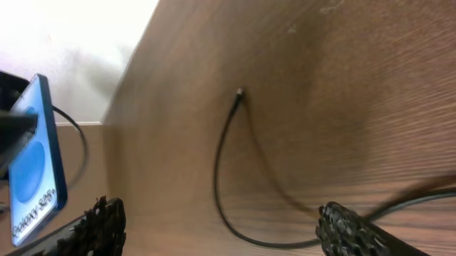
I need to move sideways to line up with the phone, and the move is 15.5 cm left.
